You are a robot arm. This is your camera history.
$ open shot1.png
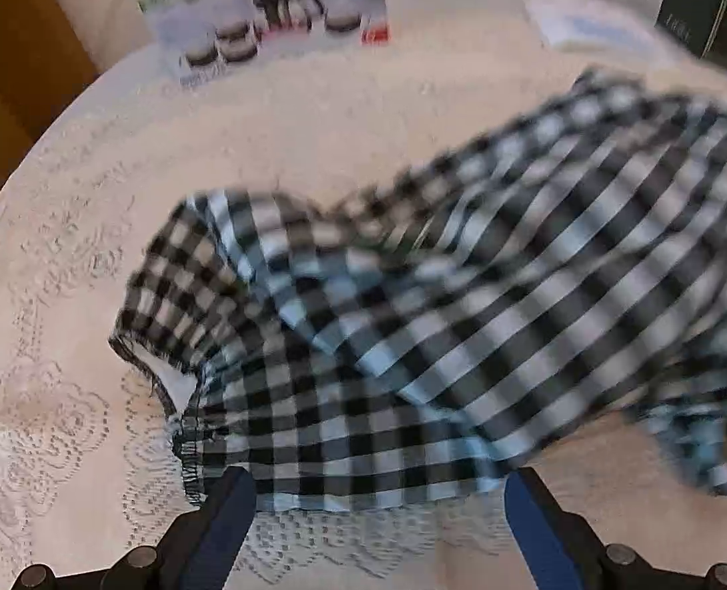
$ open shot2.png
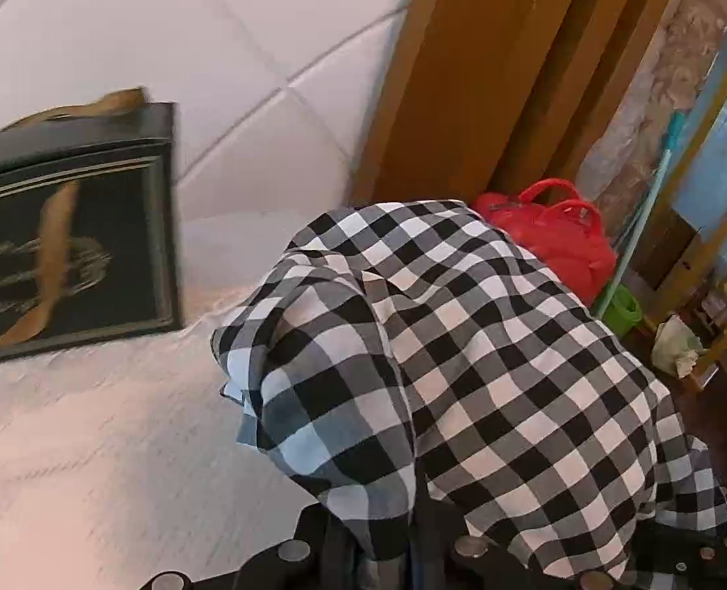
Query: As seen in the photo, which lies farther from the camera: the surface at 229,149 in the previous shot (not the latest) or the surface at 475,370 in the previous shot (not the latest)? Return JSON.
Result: {"answer": "surface at 229,149 in the previous shot (not the latest)"}
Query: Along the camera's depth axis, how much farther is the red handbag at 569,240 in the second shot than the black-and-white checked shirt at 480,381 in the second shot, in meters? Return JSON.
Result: {"answer_m": 0.461}
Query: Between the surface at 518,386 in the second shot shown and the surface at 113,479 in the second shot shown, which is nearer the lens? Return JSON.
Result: {"answer": "surface at 518,386 in the second shot shown"}
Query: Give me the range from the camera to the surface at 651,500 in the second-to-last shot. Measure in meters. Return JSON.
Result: {"answer_m": 0.131}
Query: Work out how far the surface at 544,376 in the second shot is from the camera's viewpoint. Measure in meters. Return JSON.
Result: {"answer_m": 0.147}
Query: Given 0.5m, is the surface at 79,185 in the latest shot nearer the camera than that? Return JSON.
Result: {"answer": true}
